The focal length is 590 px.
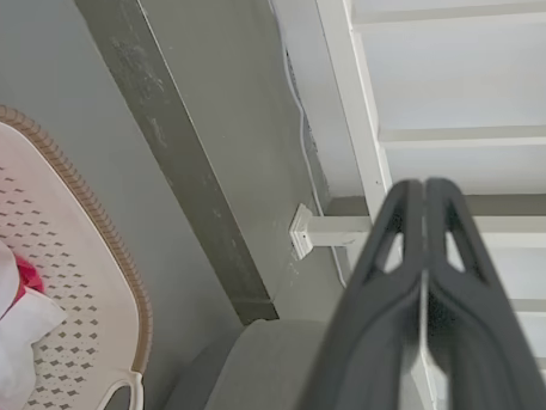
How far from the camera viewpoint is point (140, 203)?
76.9 centimetres

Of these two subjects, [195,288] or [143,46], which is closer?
[143,46]

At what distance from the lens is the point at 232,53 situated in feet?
2.697

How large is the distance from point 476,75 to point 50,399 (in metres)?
0.794

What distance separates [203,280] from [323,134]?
379mm

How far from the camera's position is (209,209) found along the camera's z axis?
836mm

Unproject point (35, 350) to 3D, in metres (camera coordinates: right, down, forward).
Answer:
(-0.206, 0.128, 0.574)

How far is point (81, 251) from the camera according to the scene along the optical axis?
526mm

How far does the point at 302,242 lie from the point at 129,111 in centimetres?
40.3

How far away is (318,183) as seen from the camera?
1121mm

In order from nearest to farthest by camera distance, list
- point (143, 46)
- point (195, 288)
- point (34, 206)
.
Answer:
1. point (34, 206)
2. point (143, 46)
3. point (195, 288)

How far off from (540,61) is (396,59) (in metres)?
0.253

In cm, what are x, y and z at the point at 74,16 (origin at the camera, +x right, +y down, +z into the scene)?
(-20.9, -20.3, 66.3)

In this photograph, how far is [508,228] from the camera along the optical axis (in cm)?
89.0

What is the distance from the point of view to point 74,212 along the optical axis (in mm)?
493

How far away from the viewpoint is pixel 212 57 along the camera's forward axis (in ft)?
2.553

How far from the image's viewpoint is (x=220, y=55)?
2.598 ft

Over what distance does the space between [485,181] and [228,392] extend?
0.653 meters

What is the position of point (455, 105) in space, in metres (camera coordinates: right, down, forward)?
(0.334, -0.184, 1.030)

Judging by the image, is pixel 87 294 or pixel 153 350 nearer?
pixel 87 294

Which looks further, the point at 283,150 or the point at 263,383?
the point at 283,150

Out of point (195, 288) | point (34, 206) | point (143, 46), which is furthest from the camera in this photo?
point (195, 288)

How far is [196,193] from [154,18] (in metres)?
0.244
